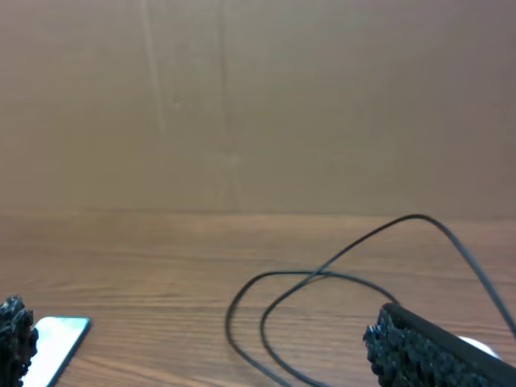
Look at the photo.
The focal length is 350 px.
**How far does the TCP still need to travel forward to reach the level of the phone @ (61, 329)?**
25.7 cm.

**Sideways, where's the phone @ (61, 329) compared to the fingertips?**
18.8 cm to the left.

